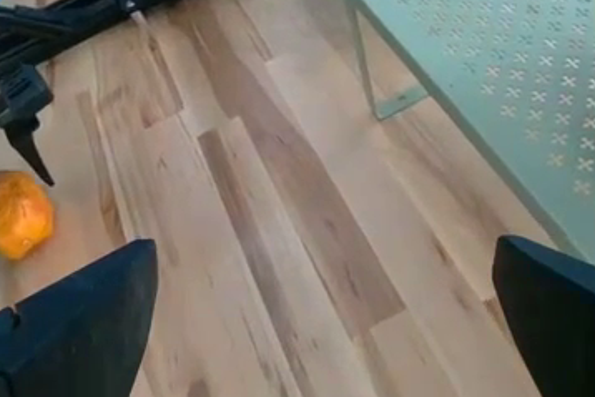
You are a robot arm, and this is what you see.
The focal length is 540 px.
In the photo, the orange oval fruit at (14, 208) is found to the left of the gripper.
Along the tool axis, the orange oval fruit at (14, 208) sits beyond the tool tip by 31 cm.
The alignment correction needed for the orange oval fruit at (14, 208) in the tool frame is 24 cm left and 13 cm down.
